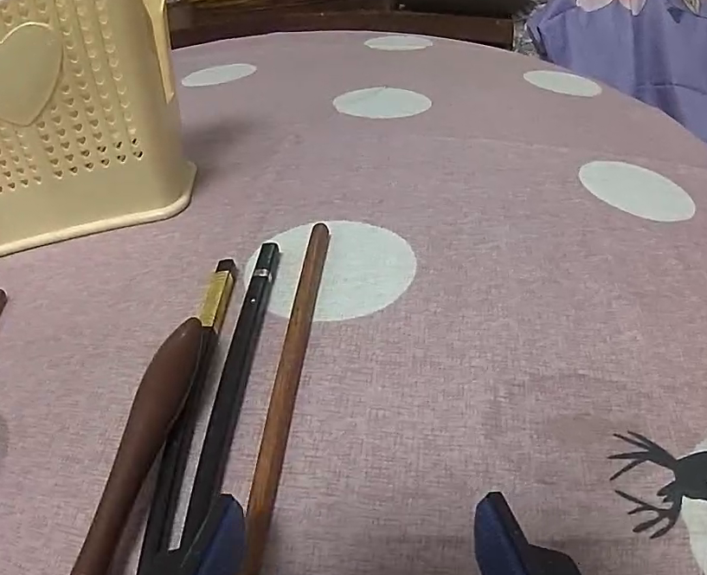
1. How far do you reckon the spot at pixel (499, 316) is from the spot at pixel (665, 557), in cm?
Approx. 10.4 centimetres.
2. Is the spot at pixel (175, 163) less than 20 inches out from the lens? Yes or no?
Yes.
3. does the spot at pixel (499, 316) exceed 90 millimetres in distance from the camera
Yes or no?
Yes.
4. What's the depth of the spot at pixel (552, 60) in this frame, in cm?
Approx. 65.5 centimetres.
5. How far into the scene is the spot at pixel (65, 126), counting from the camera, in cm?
Approx. 22.1 centimetres.
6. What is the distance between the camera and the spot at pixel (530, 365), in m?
Approx. 0.173 metres.
